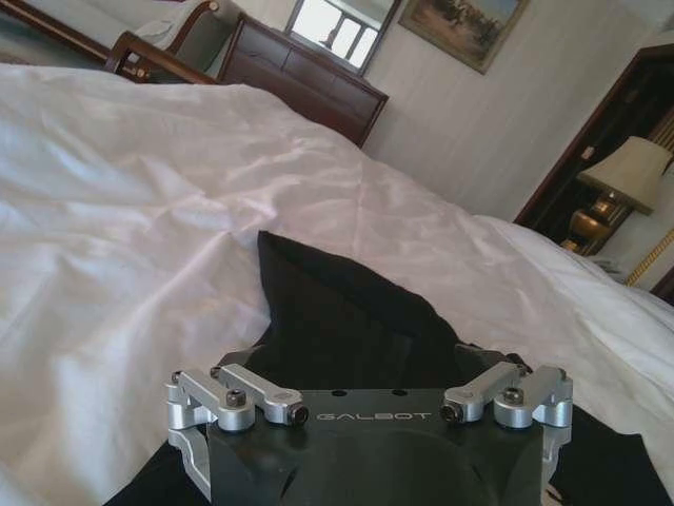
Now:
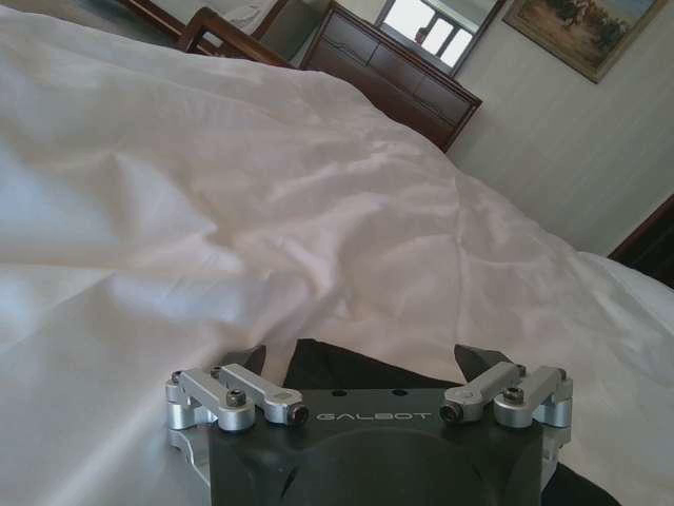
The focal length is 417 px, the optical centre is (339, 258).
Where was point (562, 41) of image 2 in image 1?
[451, 39]
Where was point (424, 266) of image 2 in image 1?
[331, 214]
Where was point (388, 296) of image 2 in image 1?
[307, 227]
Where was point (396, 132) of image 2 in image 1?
[311, 130]
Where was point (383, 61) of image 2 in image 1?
[296, 66]
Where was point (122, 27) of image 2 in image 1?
[31, 48]
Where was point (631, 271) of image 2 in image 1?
[511, 224]
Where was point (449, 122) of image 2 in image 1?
[362, 118]
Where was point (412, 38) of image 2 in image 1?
[321, 42]
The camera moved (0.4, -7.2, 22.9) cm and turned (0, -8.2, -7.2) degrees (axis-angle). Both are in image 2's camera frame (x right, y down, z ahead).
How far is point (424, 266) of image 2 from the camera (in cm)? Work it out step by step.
Match in image 1: (331, 214)
Lens distortion: small
Without the rotation = (331, 214) rotated by (0, 8.2, 7.2) degrees = (396, 217)
Shift in y = 217 - 266 = -49 px
Pixels from centre = 217 - 258 = -41 px
Depth = (focal length * move down - pixels from centre * move ahead) / shift = (417 * (-7.2) - (-41) * 22.9) / (-49) = (-3002.4 - (-938.9)) / (-49) = -2063.5 / (-49) = 42.1 cm
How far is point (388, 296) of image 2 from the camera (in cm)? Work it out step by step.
Match in image 1: (307, 227)
Lens distortion: small
Without the rotation = (307, 227) rotated by (0, 8.2, 7.2) degrees = (371, 227)
Shift in y = 227 - 296 = -69 px
Pixels from centre = 227 - 258 = -31 px
Depth = (focal length * move down - pixels from centre * move ahead) / shift = (417 * (-7.2) - (-31) * 22.9) / (-69) = (-3002.4 - (-709.9)) / (-69) = -2292.5 / (-69) = 33.2 cm
